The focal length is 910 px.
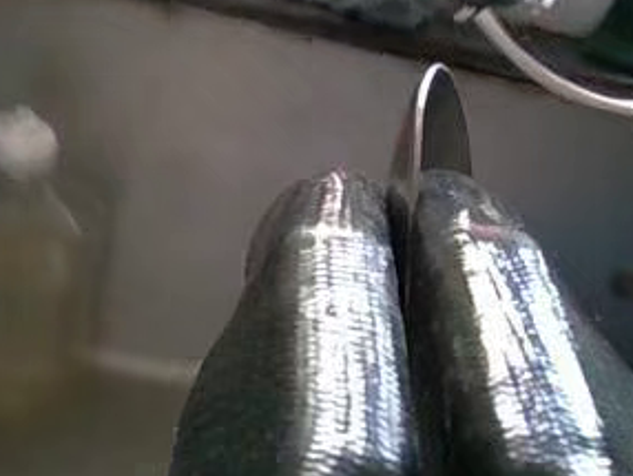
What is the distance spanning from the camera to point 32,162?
0.390m

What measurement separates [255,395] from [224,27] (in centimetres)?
37.1

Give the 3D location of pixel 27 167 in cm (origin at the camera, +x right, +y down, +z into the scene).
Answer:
(-12.8, -3.2, 39.0)

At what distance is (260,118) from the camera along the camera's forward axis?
1.438 ft

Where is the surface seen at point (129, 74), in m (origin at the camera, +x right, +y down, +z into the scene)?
(-0.091, -0.081, 0.424)

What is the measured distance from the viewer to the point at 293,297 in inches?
2.66

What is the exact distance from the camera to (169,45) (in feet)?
1.368

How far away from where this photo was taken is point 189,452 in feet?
0.206

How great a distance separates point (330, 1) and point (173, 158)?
11.3 cm

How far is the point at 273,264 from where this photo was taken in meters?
0.073

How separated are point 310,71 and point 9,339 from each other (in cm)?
19.7

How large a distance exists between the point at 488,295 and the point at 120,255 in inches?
16.82

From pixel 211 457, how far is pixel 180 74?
38.1cm

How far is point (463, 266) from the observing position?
0.235 ft

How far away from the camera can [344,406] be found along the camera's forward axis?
60 millimetres

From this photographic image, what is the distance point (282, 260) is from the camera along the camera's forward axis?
73 mm

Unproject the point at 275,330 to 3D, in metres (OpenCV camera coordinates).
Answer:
(-0.003, 0.007, 0.065)
